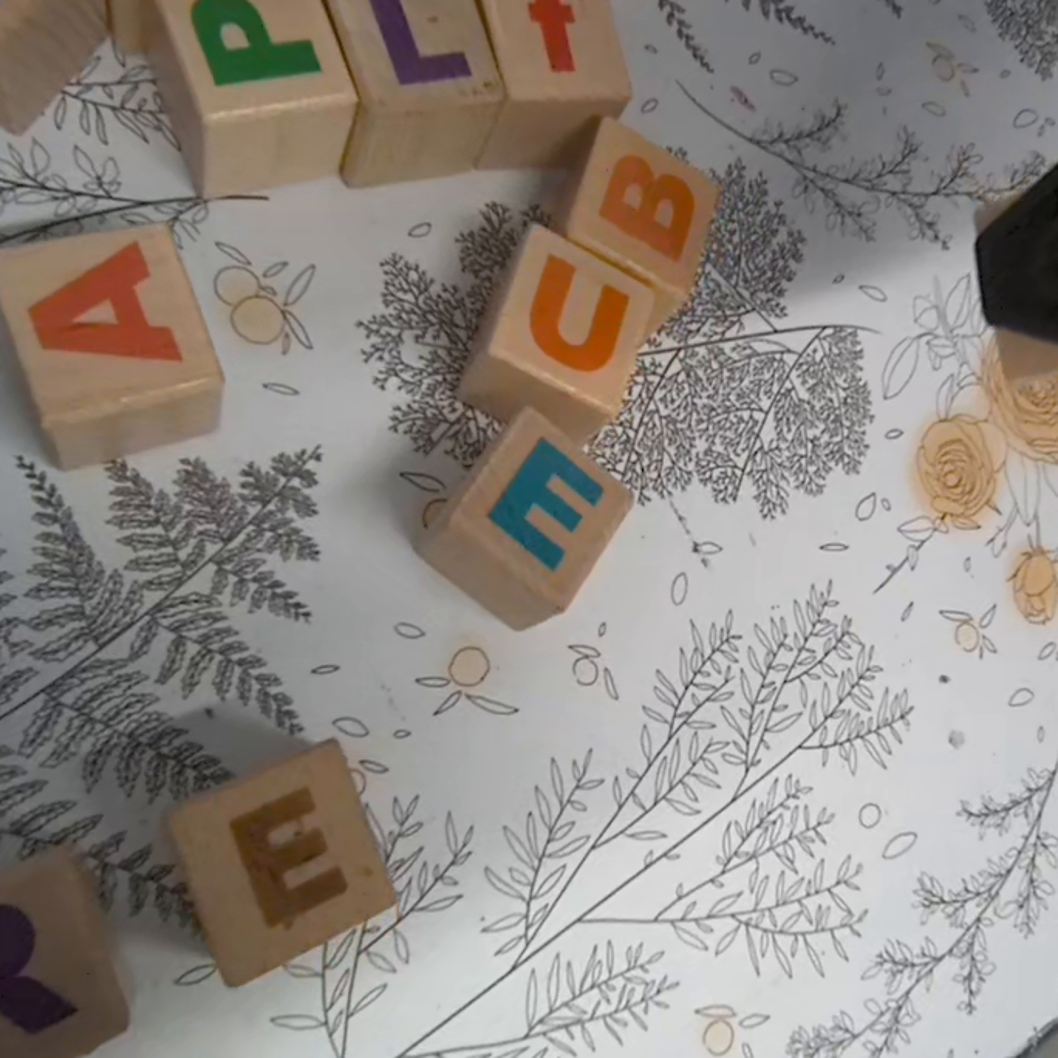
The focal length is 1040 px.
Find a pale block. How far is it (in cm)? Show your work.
Location: (273, 839)
Opposite edges: (244, 778), (317, 945)
Span in pixels = √((317 - 244)² + (945 - 778)²) = 182 px
Real span ≈ 2.9 cm
Depth = focal length × real span / span in pixels = 1040 × 2.9 / 182 = 16.6 cm
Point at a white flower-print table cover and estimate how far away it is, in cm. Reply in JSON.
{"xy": [984, 658], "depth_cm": 28.6}
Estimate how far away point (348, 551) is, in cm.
21.7
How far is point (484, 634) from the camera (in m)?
0.227
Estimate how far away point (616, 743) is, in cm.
23.7
